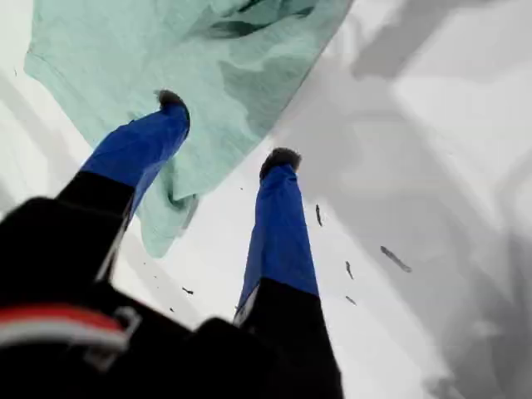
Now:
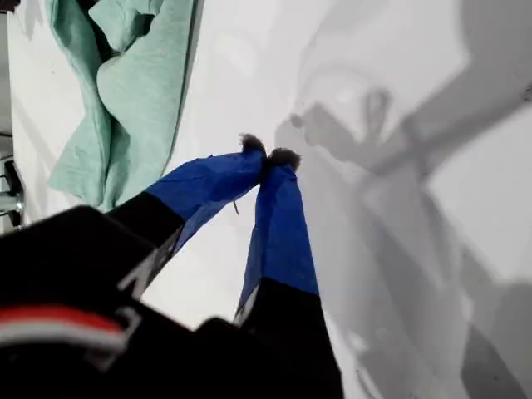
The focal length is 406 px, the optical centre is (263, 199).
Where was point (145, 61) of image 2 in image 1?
[256, 53]
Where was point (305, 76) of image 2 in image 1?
[471, 120]
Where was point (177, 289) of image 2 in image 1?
[233, 270]
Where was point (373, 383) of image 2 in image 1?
[465, 388]
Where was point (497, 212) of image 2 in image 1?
out of view
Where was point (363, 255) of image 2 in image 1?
[490, 295]
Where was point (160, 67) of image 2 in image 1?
[271, 61]
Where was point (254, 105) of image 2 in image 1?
[388, 129]
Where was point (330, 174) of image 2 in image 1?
[473, 220]
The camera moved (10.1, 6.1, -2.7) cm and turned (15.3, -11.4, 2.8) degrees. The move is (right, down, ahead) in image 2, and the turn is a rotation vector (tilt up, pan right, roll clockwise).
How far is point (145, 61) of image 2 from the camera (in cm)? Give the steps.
In image 1: (256, 53)
Lens distortion: small
With the camera's turn undone = (256, 53) rotated by (-15.3, 11.4, -2.8) degrees = (332, 165)
Shift in x = 332 - 145 = 187 px
Pixels from centre = 332 - 263 = 69 px
Depth = (focal length * move right - pixels from centre * move ahead) / shift = (406 * 10.1 - 69 * (-2.7)) / 187 = (4100.6 - (-186.3)) / 187 = 4286.9 / 187 = 22.9 cm
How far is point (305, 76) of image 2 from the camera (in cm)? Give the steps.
In image 1: (471, 120)
Lens distortion: small
With the camera's turn undone = (471, 120) rotated by (-15.3, 11.4, -2.8) degrees = (578, 213)
Shift in x = 578 - 305 = 273 px
Pixels from centre = 578 - 263 = 315 px
Depth = (focal length * move right - pixels from centre * move ahead) / shift = (406 * 10.1 - 315 * (-2.7)) / 273 = (4100.6 - (-850.5)) / 273 = 4951.1 / 273 = 18.1 cm
